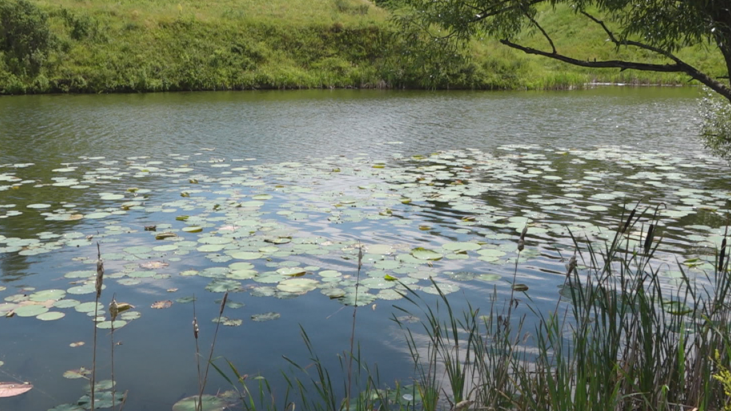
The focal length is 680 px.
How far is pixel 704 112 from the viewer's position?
1079cm

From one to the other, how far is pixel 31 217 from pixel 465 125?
38.7 ft

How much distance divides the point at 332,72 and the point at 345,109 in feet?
43.4

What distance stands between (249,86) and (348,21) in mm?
9828

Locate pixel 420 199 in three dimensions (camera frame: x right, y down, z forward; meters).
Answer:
(0.64, -0.07, 7.98)

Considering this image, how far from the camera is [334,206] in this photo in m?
7.46

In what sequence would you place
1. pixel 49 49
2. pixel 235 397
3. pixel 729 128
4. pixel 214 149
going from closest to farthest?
pixel 235 397, pixel 729 128, pixel 214 149, pixel 49 49

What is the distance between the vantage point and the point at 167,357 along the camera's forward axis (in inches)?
149

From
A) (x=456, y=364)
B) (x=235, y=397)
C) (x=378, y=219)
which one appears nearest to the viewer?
(x=456, y=364)

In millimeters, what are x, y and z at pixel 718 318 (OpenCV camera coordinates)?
(1439, 460, 2785)

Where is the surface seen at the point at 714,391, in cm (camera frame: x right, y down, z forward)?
(128, 68, 250)

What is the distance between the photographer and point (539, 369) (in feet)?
8.08

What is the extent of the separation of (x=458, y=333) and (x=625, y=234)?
2.74 m

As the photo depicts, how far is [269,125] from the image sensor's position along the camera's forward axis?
1655 cm

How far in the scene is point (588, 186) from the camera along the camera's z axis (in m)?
8.87

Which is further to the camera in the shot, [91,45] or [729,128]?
[91,45]

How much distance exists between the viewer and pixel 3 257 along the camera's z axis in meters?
5.47

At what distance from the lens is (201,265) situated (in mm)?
5309

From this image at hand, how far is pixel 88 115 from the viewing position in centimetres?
1838

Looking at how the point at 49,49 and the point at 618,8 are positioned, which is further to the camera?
the point at 49,49

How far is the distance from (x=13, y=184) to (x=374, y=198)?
4758 mm

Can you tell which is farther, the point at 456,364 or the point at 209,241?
the point at 209,241

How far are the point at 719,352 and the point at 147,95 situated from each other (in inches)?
1032
